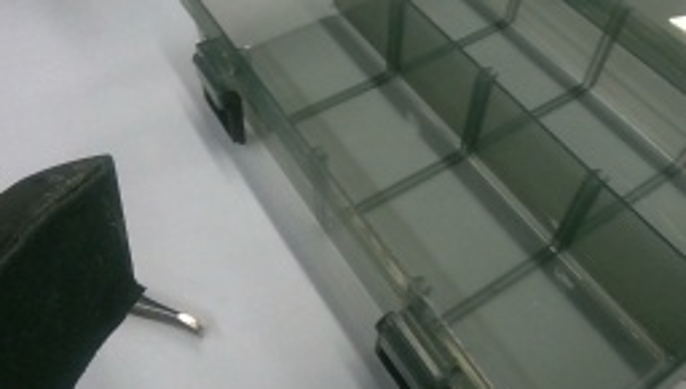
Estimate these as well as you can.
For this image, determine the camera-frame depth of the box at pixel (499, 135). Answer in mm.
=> 192 mm
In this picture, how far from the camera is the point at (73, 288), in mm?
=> 76 mm
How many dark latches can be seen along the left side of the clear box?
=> Two dark latches can be seen.
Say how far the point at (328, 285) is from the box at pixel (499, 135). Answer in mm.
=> 75 mm
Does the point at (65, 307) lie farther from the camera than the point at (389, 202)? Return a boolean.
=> False
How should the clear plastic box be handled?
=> Hold it gently by its outer walls and keep it level, without squeezing hard enough to crack the plastic.
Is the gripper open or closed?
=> It isn't possible to tell from this view, because a pair of fingers can't be clearly seen.
